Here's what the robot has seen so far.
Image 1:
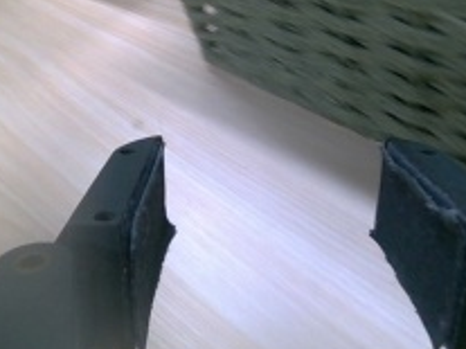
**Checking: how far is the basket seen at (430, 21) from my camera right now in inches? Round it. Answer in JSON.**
{"value_in": 5}

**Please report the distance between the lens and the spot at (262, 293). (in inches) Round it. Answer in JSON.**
{"value_in": 7}

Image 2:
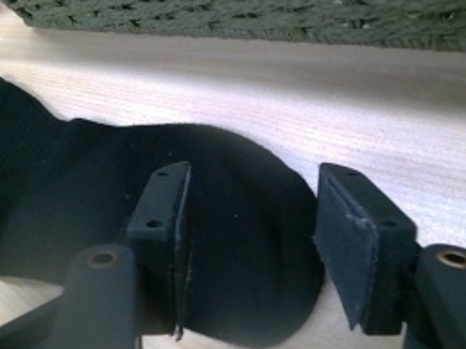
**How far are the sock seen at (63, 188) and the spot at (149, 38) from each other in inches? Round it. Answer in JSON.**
{"value_in": 4}

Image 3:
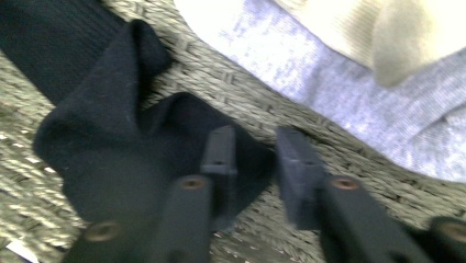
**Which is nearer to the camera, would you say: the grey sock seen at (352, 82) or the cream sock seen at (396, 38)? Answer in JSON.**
{"value": "cream sock"}

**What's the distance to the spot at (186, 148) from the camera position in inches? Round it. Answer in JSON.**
{"value_in": 4}

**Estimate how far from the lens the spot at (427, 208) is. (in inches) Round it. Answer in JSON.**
{"value_in": 4}

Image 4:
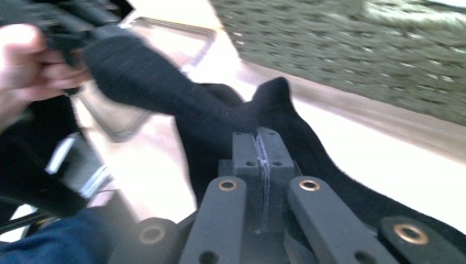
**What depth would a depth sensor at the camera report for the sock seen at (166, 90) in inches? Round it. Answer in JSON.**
{"value_in": 6}

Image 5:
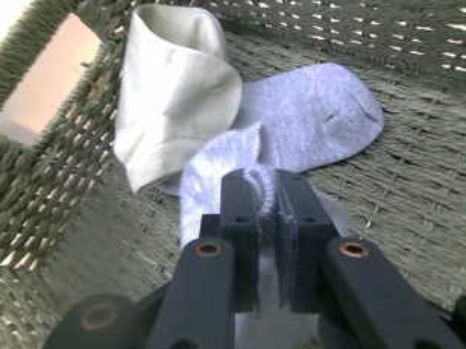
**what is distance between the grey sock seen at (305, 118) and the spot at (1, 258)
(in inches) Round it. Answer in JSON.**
{"value_in": 9}

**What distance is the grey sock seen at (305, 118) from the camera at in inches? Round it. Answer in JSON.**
{"value_in": 8}

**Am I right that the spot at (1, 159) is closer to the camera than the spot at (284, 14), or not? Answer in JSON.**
{"value": true}

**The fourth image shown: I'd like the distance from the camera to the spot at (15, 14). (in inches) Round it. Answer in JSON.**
{"value_in": 7}

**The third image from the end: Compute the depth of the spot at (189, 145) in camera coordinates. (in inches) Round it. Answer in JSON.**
{"value_in": 4}

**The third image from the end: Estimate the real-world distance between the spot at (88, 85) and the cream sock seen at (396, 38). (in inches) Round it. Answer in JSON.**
{"value_in": 4}

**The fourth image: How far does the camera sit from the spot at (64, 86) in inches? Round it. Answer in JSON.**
{"value_in": 10}

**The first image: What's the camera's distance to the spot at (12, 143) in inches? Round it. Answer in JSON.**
{"value_in": 10}

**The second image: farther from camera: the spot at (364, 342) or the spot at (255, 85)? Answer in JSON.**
{"value": "spot at (255, 85)"}

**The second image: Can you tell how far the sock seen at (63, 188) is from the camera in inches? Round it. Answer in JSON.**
{"value_in": 7}

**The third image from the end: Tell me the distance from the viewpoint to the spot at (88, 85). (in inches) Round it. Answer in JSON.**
{"value_in": 4}

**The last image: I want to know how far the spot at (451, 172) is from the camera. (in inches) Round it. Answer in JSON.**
{"value_in": 7}

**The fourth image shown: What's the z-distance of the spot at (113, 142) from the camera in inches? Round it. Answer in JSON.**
{"value_in": 12}

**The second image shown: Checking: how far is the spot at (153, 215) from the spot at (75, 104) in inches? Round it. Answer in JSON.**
{"value_in": 7}

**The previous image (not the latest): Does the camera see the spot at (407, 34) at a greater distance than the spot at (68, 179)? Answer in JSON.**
{"value": false}

